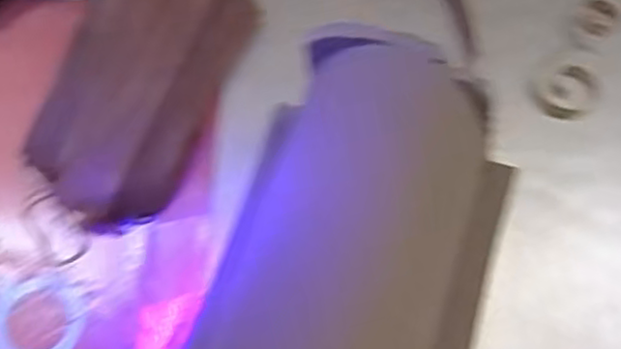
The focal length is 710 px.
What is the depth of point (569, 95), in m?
0.49
